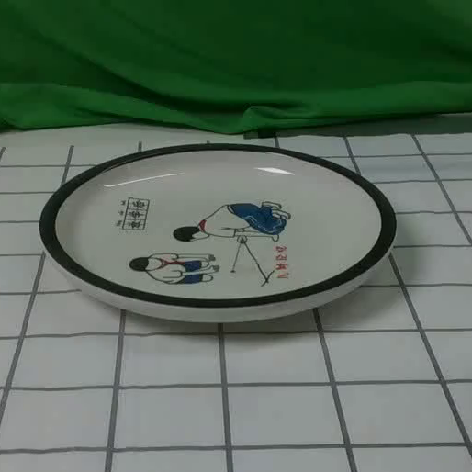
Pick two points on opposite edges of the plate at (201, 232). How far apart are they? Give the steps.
Actual span ≈ 18.5 cm
Edge pixels: (40, 233), (395, 233)
Span in the image = 395 − 40 = 355 px
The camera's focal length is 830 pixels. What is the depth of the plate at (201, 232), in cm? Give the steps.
Distance from the camera = focal length × actual span / span in the image = 830 × 18.5 / 355 = 43.3 cm
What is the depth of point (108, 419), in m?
0.35
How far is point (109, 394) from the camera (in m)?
0.36
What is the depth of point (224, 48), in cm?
60.1
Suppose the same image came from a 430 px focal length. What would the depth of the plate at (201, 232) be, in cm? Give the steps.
Distance from the camera = focal length × actual span / span in the image = 430 × 18.5 / 355 = 22.4 cm
